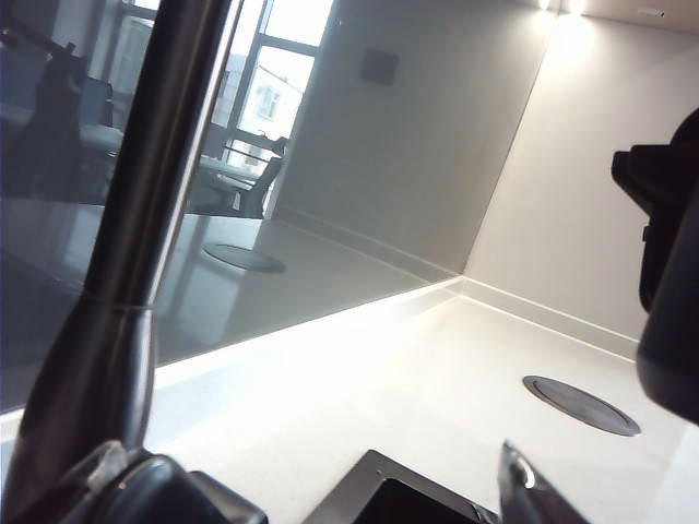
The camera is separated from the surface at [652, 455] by 61.2 cm.
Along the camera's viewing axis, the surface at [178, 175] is 16.4 cm out.
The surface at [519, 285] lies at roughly 127.4 cm from the camera.
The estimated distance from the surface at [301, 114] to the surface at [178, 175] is 24.1 cm.
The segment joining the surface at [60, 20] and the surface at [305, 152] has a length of 22.4 cm.
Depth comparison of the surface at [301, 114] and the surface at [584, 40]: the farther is the surface at [584, 40].
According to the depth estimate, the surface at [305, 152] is 41.0 cm from the camera.
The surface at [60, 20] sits 20.0 cm from the camera.
